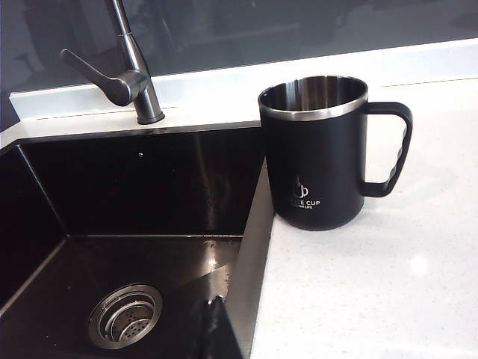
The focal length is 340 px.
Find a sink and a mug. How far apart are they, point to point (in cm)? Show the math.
Sink: pixel (142, 224), depth: about 58.2 cm
Mug: pixel (317, 152), depth: about 25.3 cm
Offset across the image: about 24.8 cm
Depth offset = 58.2 - 25.3 = 32.9 cm
Straight-line distance = sqrt(offset across the image^2 + depth offset^2) = sqrt(24.8^2 + 32.9^2) = 41.2 cm
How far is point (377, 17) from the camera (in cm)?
53.2
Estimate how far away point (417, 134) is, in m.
0.409
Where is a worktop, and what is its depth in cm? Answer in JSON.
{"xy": [388, 284], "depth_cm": 23.7}
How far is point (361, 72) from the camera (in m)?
0.552
